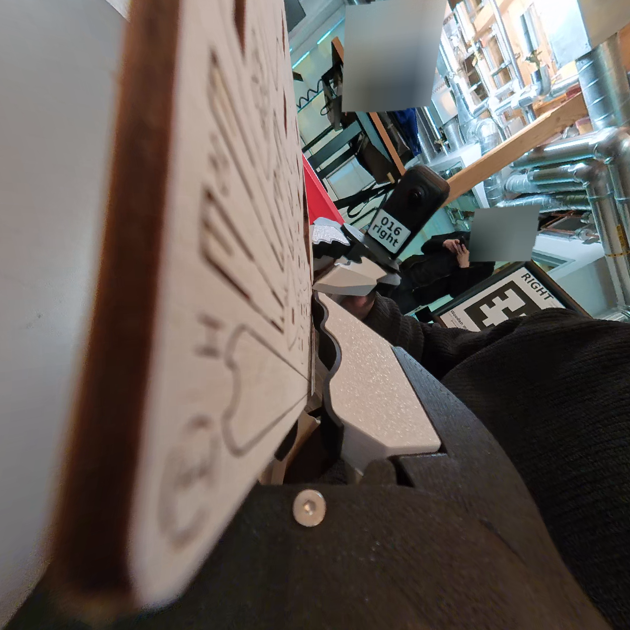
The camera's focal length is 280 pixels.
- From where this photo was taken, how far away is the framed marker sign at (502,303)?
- 794 mm
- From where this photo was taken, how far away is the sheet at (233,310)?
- 45 mm
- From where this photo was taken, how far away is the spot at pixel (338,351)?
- 94 mm
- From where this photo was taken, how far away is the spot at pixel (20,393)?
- 93 mm
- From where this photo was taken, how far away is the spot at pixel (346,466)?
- 264 mm
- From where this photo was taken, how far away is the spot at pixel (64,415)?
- 100 mm
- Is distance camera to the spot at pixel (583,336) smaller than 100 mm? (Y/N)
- N
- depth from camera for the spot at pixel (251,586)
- 41 mm
